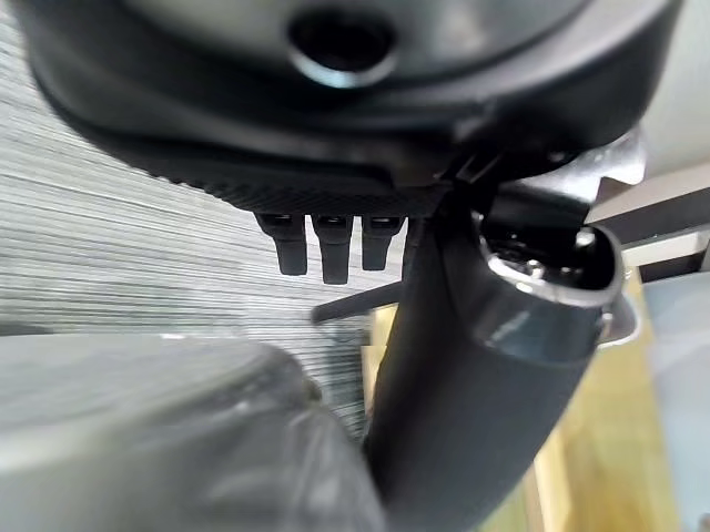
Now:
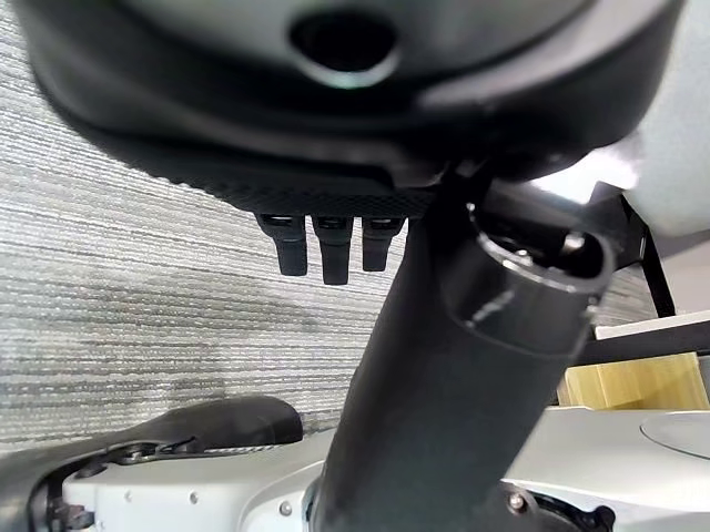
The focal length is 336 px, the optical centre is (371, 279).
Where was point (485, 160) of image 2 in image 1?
on the gripper
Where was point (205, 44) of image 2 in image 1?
on the gripper
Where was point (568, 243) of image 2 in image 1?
moved
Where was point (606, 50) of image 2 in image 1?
on the gripper
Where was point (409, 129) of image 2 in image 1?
on the gripper
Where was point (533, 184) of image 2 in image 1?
moved
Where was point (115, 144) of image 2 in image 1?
on the gripper
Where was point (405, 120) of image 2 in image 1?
on the gripper
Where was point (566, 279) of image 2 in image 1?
on the gripper
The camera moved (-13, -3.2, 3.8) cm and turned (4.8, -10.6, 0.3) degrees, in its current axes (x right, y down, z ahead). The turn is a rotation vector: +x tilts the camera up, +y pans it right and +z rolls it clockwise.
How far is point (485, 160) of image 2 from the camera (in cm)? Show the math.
In image 1: it moves with the camera, so can't triangulate
Depth by eye ≈ 5.4 cm
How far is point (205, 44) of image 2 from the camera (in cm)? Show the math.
In image 1: it moves with the camera, so can't triangulate
Depth by eye ≈ 4.0 cm
